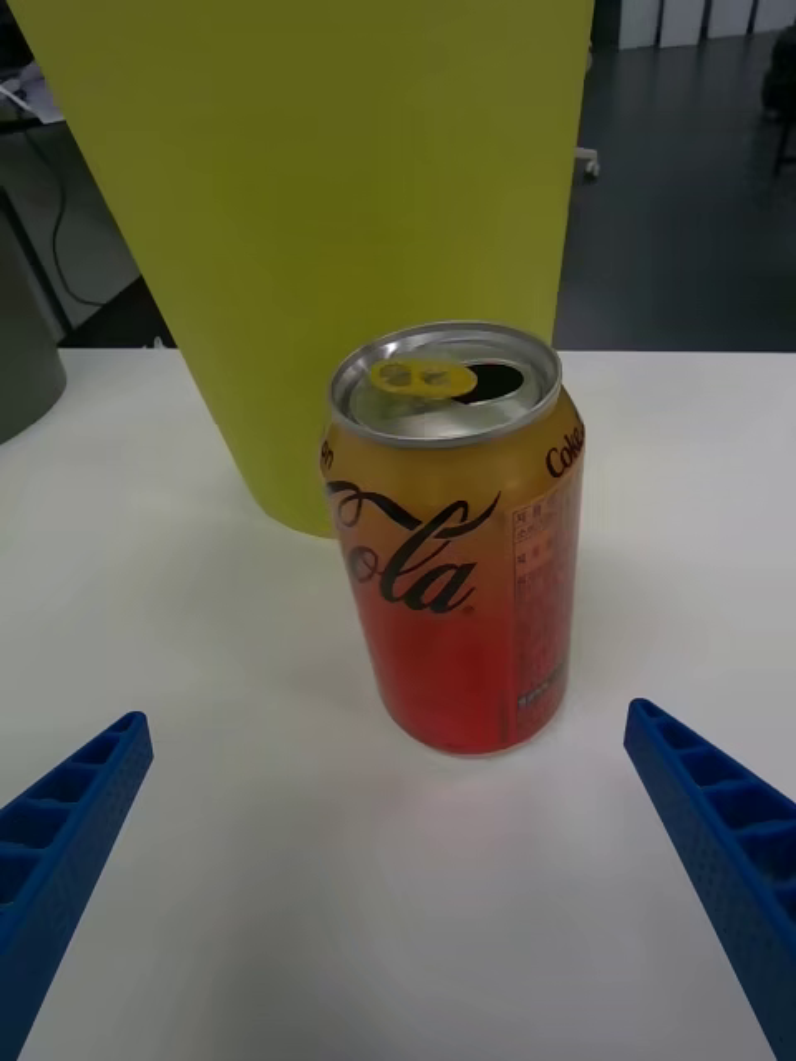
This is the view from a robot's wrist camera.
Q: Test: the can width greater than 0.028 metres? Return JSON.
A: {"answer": true}
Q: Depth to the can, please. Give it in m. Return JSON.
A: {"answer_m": 0.144}
